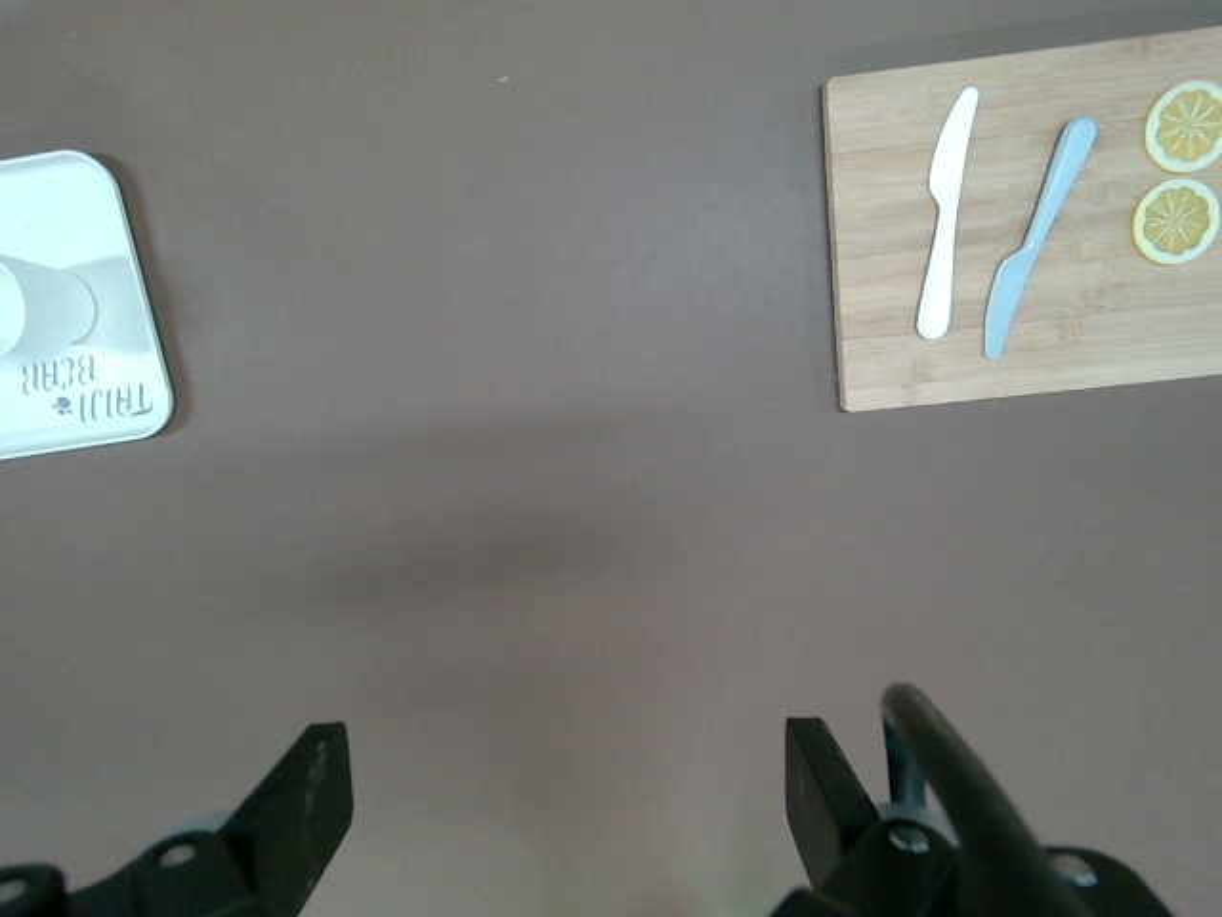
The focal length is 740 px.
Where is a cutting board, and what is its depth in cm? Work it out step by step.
Location: (883, 249)
Edge pixels: (1014, 53), (1048, 390)
Span in the image = sqrt((1048 - 1014)^2 + (390 - 53)^2) = 339 px
Physical span ≈ 23.9 cm
Depth = focal length * physical span / span in the image = 740 * 23.9 / 339 = 52.2 cm
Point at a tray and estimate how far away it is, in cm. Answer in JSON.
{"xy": [79, 409], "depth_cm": 59.1}
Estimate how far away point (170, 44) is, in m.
0.541
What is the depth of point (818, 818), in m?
0.124
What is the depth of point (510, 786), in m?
0.642
